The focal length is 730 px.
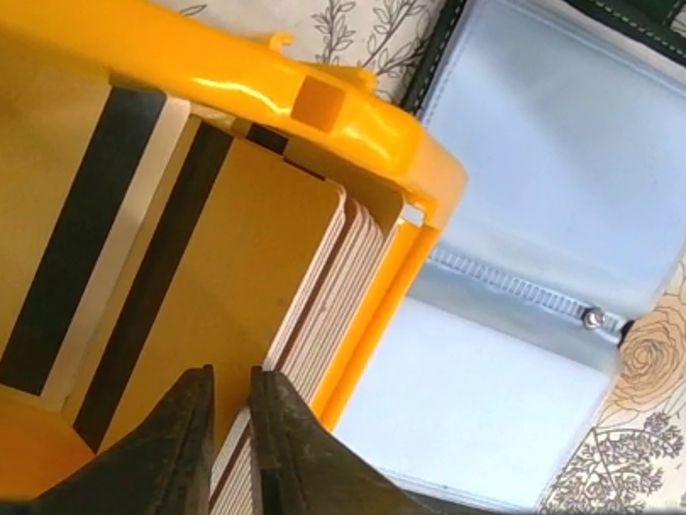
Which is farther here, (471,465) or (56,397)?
(471,465)

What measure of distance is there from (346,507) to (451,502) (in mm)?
168

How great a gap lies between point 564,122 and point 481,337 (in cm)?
6.2

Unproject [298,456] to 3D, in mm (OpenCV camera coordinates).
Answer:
(-6, 26, 94)

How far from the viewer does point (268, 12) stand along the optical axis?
178 millimetres

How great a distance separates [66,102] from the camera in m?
0.17

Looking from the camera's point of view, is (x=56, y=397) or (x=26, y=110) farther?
(x=56, y=397)

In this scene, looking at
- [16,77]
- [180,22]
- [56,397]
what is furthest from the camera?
[56,397]

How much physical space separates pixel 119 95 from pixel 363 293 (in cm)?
7.6

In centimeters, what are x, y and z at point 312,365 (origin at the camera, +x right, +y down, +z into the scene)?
(-0.7, 2.2, 14.8)

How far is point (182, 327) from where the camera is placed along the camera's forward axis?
0.544 ft

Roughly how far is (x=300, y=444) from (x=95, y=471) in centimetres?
2.8

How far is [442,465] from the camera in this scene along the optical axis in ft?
0.75

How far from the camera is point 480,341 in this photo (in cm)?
21.4

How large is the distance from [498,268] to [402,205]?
0.08 meters

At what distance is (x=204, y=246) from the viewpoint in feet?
0.54

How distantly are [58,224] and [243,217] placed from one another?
0.166ft

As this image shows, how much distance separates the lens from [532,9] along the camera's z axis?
18.9cm

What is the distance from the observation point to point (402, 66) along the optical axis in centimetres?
19.3

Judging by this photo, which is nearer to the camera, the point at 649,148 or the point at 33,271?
the point at 33,271

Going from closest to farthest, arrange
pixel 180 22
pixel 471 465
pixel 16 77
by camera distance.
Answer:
pixel 180 22 < pixel 16 77 < pixel 471 465

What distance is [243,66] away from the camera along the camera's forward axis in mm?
103

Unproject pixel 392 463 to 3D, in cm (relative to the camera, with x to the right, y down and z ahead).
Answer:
(1.4, 6.3, 22.3)
